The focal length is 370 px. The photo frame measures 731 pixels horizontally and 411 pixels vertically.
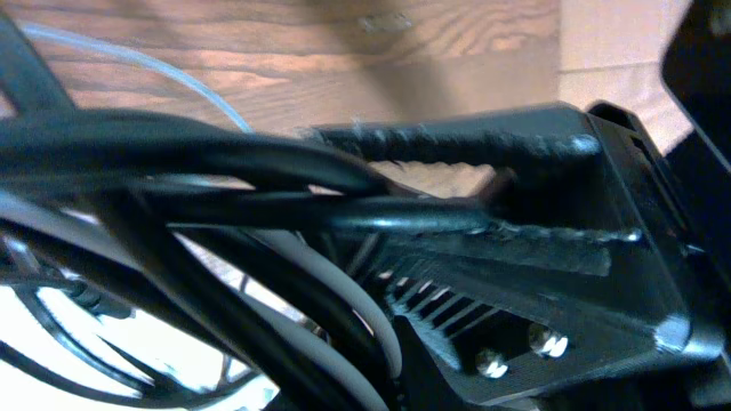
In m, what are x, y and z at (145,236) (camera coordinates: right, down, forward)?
(-0.041, 0.006, 0.068)

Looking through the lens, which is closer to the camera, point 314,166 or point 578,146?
point 314,166

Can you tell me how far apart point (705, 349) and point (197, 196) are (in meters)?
0.103

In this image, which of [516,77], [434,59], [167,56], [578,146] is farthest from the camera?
[516,77]

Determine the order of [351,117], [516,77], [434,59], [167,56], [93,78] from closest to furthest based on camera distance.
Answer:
[93,78] < [167,56] < [351,117] < [434,59] < [516,77]

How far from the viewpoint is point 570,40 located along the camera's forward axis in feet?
2.396

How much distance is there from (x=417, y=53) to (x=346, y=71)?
119 millimetres

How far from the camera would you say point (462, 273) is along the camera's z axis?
0.260ft

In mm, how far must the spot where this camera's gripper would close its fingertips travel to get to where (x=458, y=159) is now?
53

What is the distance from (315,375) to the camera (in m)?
0.065

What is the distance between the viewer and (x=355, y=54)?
386 millimetres

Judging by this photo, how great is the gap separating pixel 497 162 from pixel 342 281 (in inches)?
2.09

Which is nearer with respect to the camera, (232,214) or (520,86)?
(232,214)

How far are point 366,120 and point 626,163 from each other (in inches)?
12.95

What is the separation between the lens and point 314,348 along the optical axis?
7.2 cm

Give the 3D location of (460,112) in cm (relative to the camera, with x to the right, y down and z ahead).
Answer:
(13.3, -13.4, 53.4)

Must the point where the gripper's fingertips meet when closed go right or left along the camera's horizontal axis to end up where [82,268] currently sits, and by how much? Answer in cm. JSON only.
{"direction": "left", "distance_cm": 5.6}

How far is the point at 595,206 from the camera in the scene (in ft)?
0.314

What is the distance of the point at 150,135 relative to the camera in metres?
0.066

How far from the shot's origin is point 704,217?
95 mm

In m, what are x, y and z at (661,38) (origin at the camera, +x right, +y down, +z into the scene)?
(0.502, -0.287, 0.627)

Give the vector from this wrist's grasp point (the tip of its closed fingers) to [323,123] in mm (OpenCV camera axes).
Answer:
(-43, -116, 276)

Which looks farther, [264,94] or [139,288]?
[264,94]

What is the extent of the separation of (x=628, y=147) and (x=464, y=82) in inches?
17.92

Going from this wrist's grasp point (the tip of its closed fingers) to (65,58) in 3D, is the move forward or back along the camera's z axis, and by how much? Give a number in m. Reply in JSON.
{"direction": "forward", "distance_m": 0.133}

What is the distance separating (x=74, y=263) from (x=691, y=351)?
0.395ft

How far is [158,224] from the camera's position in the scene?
6.9 centimetres
